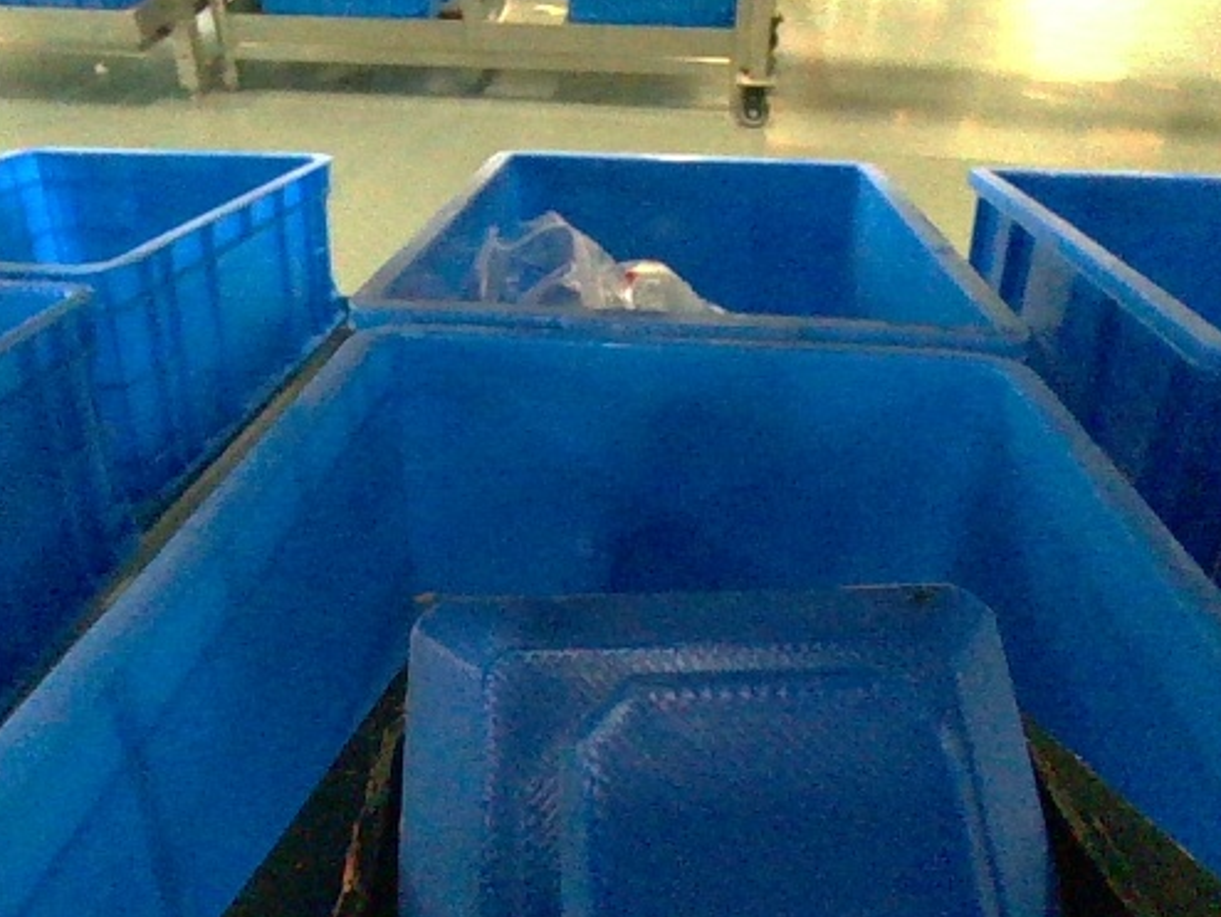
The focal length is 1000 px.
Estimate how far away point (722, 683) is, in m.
0.068
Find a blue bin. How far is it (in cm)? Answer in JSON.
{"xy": [849, 236], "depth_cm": 89.1}
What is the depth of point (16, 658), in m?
0.491
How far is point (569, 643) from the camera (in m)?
0.069
